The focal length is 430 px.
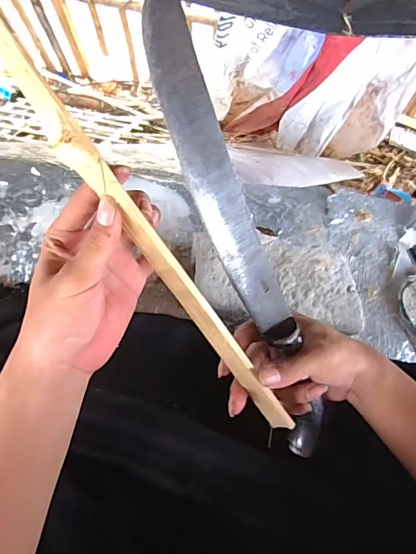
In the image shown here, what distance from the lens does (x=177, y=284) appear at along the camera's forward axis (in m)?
0.312

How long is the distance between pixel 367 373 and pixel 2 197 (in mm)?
600

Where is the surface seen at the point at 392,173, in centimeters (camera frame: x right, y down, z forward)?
(59.3, -33.4, 131.0)

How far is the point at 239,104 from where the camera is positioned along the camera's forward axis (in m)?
1.302

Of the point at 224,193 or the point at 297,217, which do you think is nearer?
the point at 224,193

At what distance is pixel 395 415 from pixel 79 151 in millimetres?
328

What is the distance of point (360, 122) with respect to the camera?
118.4 cm

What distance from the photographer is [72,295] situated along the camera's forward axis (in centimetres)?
27.9

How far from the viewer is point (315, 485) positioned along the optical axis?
1.345 feet

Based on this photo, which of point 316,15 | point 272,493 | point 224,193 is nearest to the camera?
point 224,193

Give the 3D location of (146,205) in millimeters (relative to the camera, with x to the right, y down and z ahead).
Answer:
(-41, -50, 288)

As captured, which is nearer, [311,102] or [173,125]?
[173,125]

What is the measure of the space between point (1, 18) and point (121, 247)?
4.816 ft

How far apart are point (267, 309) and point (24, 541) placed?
9.12 inches

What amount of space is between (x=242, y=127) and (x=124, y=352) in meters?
1.037

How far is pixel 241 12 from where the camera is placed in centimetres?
89.9

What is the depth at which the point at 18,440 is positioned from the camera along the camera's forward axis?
11.89 inches

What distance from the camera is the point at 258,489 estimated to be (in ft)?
1.332

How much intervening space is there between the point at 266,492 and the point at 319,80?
922 millimetres

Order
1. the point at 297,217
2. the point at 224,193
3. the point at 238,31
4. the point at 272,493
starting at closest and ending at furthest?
1. the point at 224,193
2. the point at 272,493
3. the point at 297,217
4. the point at 238,31

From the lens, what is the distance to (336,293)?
1.874 feet

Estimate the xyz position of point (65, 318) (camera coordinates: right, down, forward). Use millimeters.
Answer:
(-89, 24, 281)
